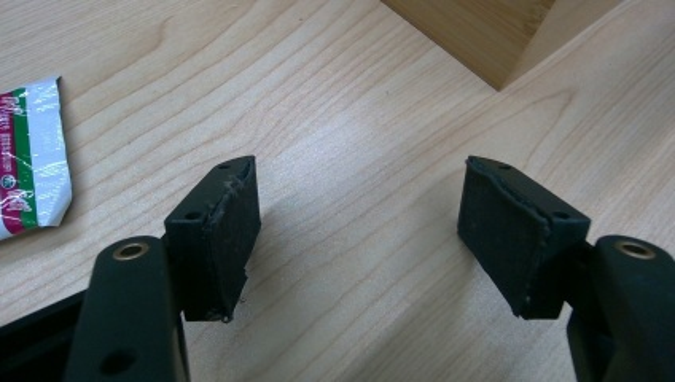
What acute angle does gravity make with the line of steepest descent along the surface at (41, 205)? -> 83 degrees.
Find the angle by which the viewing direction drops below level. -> 64 degrees.
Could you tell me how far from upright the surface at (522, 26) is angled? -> 0 degrees.
